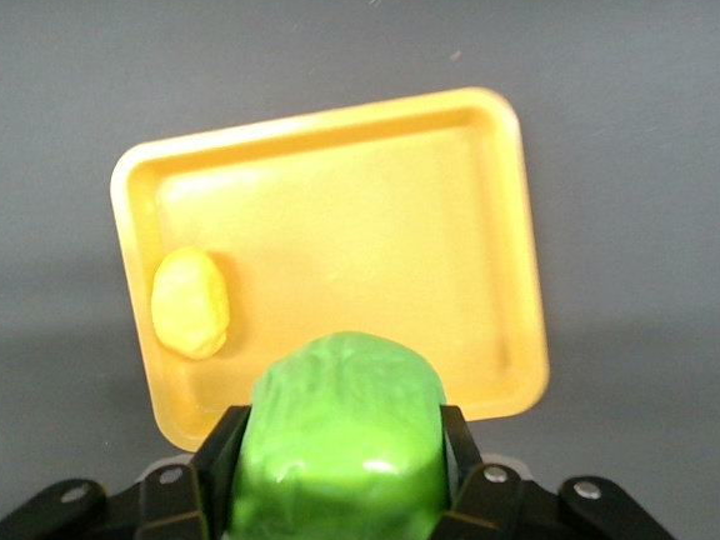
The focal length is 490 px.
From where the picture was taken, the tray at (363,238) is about 41.5 cm away.
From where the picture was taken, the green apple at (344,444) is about 13.2 cm away.
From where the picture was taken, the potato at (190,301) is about 37.7 cm away.
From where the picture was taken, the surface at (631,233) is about 40.4 cm away.
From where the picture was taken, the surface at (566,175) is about 40.3 cm away.
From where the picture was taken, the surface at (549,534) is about 10.1 cm away.
